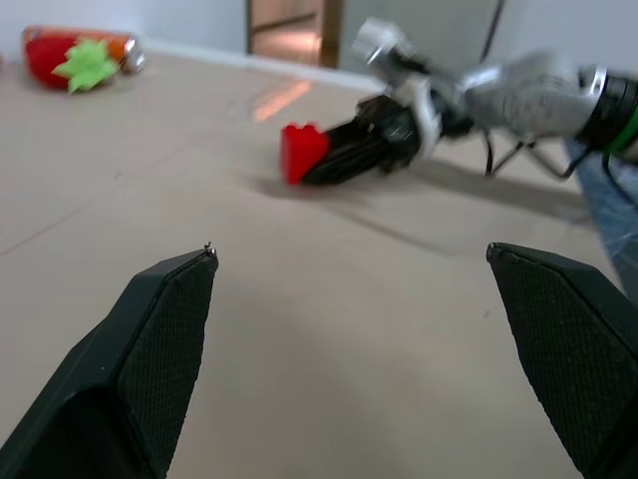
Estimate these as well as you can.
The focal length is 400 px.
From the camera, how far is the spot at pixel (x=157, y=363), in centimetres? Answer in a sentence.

In camera coordinates, the spot at pixel (x=157, y=363) has a depth of 6.7 cm.

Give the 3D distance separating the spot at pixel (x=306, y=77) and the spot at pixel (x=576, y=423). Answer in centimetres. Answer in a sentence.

Between the spot at pixel (x=306, y=77) and the spot at pixel (x=576, y=423), the distance is 69.2 cm.

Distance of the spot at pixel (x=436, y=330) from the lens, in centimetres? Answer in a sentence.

The camera's distance to the spot at pixel (x=436, y=330) comes out to 22.6 cm.

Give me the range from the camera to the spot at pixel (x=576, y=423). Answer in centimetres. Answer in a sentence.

From the viewpoint of this photo, the spot at pixel (x=576, y=423) is 6.8 cm away.

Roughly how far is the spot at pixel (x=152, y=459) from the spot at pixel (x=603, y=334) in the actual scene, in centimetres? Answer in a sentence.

Measured point to point, the spot at pixel (x=152, y=459) and the spot at pixel (x=603, y=334) are 7.6 cm apart.

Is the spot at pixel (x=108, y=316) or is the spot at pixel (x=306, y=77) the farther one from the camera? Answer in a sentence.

From the camera's viewpoint, the farther of the spot at pixel (x=108, y=316) and the spot at pixel (x=306, y=77) is the spot at pixel (x=306, y=77).

